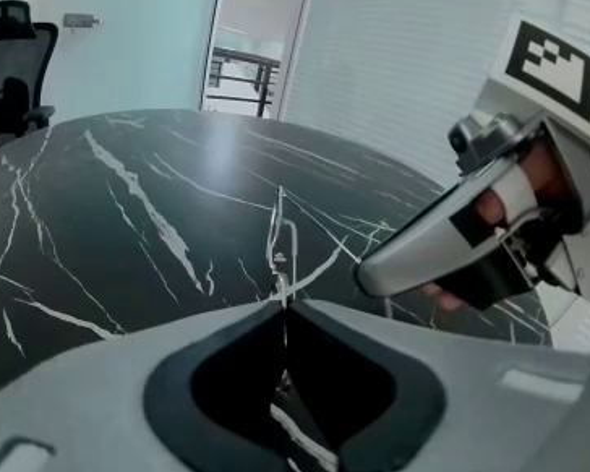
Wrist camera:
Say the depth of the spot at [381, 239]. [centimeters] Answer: About 26.8 centimeters
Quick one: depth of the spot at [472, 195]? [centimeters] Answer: About 10.5 centimeters
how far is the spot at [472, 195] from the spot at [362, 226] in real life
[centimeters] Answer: About 17.7 centimeters
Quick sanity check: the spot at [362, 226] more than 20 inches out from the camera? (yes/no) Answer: No
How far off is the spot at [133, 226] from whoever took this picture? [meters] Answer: About 0.189 meters
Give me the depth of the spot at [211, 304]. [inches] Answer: About 6.2 inches
